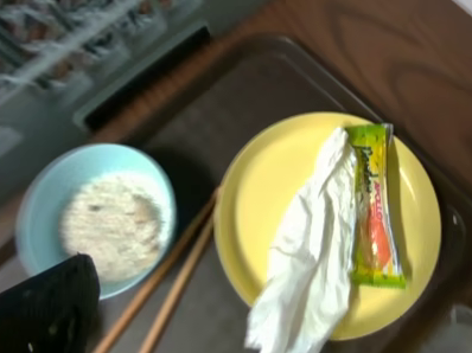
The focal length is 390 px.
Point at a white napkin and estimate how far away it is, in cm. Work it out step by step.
Location: (300, 307)
Edges: (275, 238), (350, 262)
Size in the image = √((350 - 275)² + (262 - 238)²) = 79 px
Real size ≈ 6.3 cm
Depth = focal length × real size / size in the image = 390 × 6.3 / 79 = 31.1 cm
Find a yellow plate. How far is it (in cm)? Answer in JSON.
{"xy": [270, 168], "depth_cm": 34.6}
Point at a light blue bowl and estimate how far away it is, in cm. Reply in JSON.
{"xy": [89, 162], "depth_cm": 32.4}
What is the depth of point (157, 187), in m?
0.334
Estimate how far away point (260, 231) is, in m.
0.333
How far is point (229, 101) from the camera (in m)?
0.374
